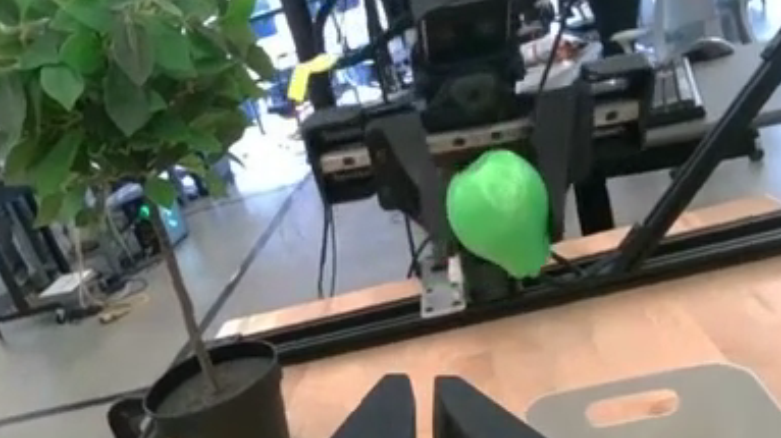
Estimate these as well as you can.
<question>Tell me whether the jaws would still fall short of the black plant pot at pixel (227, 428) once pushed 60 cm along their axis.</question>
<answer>no</answer>
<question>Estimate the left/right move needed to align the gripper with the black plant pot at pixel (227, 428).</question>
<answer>12.1 cm left</answer>
